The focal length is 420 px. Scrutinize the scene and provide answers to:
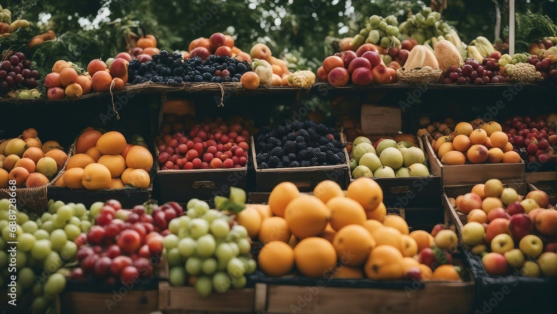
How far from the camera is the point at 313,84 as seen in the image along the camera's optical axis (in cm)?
330

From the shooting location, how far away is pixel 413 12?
14.1 ft

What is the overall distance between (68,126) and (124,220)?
1.62m

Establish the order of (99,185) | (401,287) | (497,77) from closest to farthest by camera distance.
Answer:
(401,287)
(99,185)
(497,77)

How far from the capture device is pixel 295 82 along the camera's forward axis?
314cm

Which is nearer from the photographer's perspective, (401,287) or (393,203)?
(401,287)

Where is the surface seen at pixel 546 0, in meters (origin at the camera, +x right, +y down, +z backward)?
(2.46, -1.43, -3.86)

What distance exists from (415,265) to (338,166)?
99 cm

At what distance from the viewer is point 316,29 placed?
462cm

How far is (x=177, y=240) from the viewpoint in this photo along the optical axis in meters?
1.90

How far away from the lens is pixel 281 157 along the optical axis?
2.89 m

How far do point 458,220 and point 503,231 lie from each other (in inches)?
13.9

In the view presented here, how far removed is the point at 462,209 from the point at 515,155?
0.68 m

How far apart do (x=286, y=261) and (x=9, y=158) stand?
199cm

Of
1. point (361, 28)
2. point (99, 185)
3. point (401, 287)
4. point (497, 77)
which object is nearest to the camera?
point (401, 287)

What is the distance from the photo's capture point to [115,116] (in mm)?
3336

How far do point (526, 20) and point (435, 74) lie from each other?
4.20ft

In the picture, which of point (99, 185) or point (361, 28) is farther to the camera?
point (361, 28)

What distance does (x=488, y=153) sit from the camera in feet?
9.42

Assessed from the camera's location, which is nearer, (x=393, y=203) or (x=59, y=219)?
(x=59, y=219)

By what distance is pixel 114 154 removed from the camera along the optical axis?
109 inches

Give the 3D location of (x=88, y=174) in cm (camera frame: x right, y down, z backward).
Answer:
(-116, 11, -257)

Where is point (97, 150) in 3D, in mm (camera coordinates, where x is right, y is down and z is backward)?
(-1209, -45, -2812)
